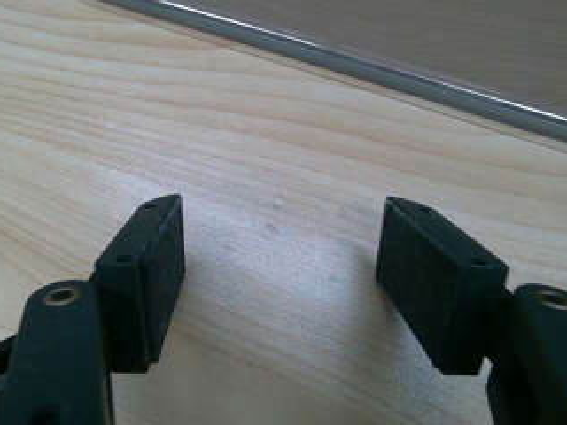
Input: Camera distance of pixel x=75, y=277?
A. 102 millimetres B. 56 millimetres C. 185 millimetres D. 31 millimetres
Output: A. 102 millimetres
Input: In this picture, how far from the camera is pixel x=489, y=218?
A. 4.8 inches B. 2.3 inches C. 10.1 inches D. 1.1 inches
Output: A. 4.8 inches
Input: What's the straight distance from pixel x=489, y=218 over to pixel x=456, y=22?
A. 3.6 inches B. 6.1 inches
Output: A. 3.6 inches
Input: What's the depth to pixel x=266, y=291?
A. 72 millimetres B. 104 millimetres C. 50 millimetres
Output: B. 104 millimetres
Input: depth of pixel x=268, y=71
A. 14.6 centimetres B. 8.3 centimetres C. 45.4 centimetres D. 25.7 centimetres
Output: A. 14.6 centimetres
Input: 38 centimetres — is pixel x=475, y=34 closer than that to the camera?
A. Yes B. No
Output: A. Yes
